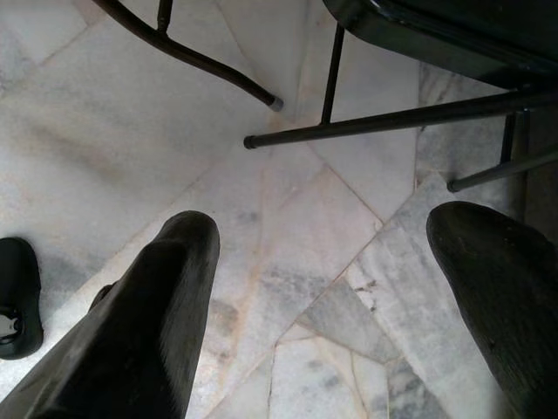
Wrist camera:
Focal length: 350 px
### Estimate the distance between the camera and the spot at pixel <349, 222>.
68.9 cm

### From the spot at pixel <248, 171>, how far is the spot at pixel <427, 347>?
50.4 cm

### What's the distance to the spot at pixel <104, 216> from the camera position?
60.8 cm

### How far back from the lens is the spot at pixel <231, 194>?
64.7 cm

### please estimate depth for the spot at pixel <360, 291>
69.0 cm

### What distance separates the spot at pixel <333, 234> from the camera?
68.2 cm

### How far are the spot at pixel <349, 222> and the spot at pixel <333, 234> from each other?
4.0 cm

### Can you estimate how far the spot at pixel <231, 194> is from the spot at pixel <104, 216>?
22.1 cm

